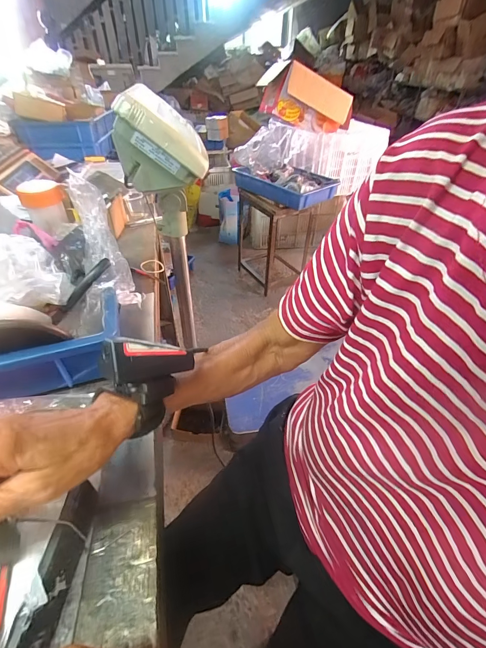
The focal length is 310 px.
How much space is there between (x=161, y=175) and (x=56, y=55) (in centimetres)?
167.5

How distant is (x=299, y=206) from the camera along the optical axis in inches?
51.09

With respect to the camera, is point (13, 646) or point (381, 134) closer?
point (13, 646)

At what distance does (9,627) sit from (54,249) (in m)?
0.461

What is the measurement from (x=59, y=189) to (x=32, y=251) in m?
0.232

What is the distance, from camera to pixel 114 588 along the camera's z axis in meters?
0.246

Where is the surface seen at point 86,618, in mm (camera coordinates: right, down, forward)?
(-116, 218, 232)

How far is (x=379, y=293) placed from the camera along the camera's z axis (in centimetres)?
22.0

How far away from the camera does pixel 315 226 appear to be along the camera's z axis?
1887mm

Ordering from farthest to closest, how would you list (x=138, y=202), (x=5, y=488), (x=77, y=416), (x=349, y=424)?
(x=138, y=202), (x=349, y=424), (x=77, y=416), (x=5, y=488)

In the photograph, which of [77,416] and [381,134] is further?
[381,134]

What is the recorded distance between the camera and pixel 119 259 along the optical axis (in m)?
0.430

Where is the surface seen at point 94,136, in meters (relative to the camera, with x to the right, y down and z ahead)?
(-0.548, -0.689, 1.150)

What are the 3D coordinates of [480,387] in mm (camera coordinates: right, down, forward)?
(134, 36, 176)

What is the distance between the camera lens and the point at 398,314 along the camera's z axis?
0.722 feet

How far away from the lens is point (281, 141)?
69.84 inches

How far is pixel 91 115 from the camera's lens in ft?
4.017

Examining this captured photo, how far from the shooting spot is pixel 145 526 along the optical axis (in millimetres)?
279

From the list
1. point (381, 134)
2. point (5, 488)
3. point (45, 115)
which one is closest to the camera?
point (5, 488)

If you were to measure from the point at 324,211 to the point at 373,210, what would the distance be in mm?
1729

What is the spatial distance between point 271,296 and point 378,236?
4.515 ft

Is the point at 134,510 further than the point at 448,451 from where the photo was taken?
Yes

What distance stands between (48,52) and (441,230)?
2133 mm
